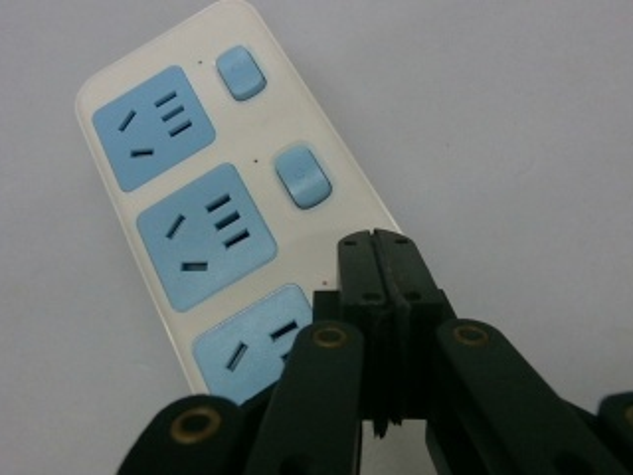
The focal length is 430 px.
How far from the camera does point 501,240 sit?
13.8cm

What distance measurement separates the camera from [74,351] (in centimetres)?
15.8

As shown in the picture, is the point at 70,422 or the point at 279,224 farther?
the point at 70,422

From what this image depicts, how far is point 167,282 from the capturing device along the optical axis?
0.124m

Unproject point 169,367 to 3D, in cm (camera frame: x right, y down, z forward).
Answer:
(-5.0, 4.4, 14.9)

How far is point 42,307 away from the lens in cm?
16.5

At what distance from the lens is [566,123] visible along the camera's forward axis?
0.144m

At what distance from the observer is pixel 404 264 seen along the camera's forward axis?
0.087 meters

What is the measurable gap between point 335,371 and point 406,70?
133mm

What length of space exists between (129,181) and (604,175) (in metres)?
0.153

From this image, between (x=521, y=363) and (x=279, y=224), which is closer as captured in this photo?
(x=521, y=363)

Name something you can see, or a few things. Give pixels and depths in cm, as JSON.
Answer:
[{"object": "pale blue rocker switch", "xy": [301, 177], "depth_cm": 12.3}, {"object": "power strip", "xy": [216, 208], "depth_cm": 12.7}]

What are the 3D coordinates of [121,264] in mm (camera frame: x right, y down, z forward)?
(-72, 10, 163)

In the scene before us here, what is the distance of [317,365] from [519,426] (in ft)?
0.092

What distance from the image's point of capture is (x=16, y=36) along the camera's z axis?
8.10 inches

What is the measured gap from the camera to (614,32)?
149mm

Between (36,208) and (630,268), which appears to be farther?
(36,208)

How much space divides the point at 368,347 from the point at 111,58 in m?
0.180
